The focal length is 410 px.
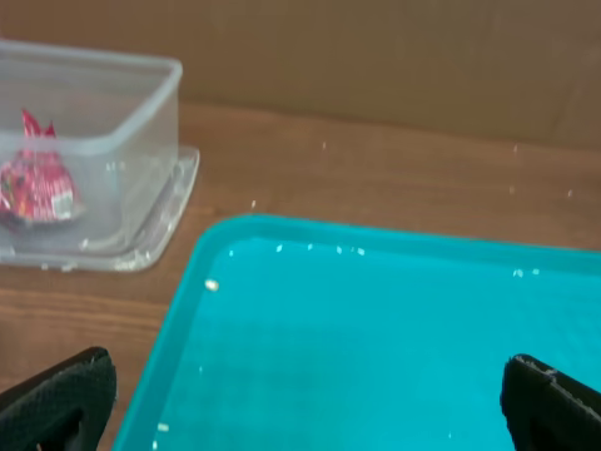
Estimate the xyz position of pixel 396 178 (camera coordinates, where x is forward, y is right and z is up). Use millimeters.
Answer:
(463, 110, 54)

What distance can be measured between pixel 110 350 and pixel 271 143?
0.319 metres

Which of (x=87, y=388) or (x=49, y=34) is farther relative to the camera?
(x=49, y=34)

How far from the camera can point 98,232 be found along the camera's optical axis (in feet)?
0.990

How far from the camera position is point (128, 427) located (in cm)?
20.1

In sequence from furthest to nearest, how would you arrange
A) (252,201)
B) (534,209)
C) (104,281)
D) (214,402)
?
1. (534,209)
2. (252,201)
3. (104,281)
4. (214,402)

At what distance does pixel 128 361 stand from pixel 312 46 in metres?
0.445

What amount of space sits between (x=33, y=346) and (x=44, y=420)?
0.219 m

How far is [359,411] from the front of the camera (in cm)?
23.1

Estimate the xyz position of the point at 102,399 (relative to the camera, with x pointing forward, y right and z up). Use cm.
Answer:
(9.1, -4.4, -3.9)

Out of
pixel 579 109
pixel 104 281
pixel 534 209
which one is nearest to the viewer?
pixel 104 281

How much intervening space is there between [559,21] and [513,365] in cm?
56.2

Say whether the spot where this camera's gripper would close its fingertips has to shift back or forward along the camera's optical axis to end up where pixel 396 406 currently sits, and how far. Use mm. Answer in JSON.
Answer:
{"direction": "forward", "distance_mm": 140}

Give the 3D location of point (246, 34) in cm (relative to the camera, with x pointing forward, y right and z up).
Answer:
(53.4, -7.1, 25.0)

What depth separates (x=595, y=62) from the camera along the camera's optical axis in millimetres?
515

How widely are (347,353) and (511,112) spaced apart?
1.544ft

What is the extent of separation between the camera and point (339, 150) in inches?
19.95

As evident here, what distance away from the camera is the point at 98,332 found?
0.863 feet

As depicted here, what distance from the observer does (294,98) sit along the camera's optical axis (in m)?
0.579

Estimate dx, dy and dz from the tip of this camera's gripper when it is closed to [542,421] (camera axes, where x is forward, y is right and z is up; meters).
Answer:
(-0.016, 0.047, -0.005)

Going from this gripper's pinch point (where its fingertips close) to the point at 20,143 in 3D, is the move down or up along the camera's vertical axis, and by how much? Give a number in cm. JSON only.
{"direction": "up", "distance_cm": 8.3}

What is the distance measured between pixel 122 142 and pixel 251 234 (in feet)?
0.415

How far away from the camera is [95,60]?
0.372 metres

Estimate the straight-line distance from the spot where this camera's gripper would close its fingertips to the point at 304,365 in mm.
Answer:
166

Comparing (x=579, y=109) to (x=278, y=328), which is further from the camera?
(x=579, y=109)

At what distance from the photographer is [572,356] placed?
0.904 feet

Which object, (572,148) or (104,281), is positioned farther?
(572,148)
